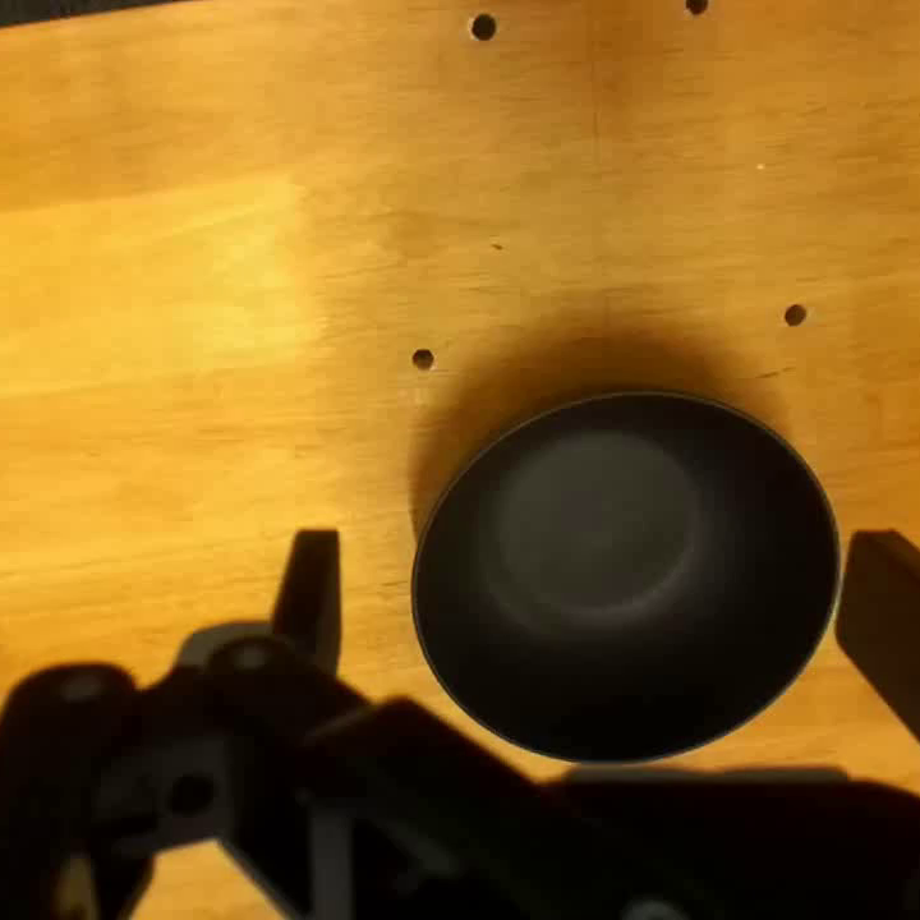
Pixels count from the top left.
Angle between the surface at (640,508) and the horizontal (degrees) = 0
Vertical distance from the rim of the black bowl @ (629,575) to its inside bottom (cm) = 5.8
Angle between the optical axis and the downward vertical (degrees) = 22
